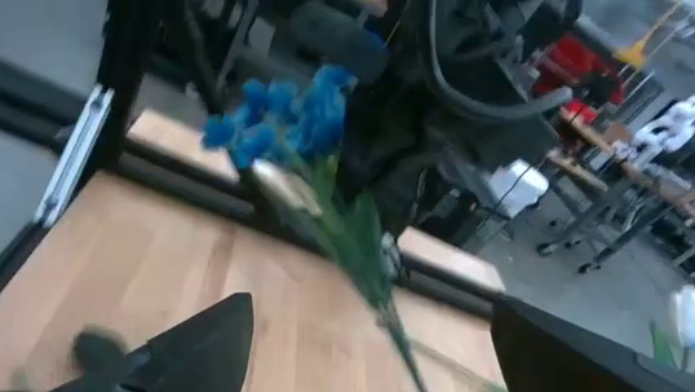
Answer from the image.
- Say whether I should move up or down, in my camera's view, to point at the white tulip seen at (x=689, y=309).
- Down
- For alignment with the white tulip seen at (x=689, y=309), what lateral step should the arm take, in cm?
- 26.4 centimetres right
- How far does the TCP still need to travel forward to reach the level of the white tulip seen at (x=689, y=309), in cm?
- 18.4 centimetres
